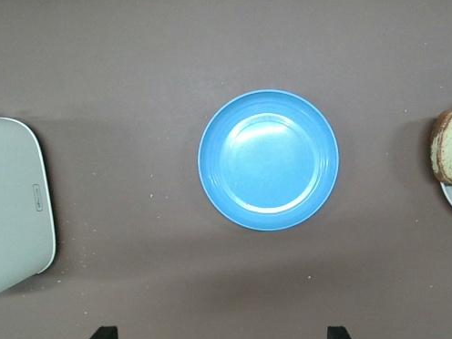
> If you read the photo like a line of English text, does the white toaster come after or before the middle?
before
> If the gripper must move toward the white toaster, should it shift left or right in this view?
left
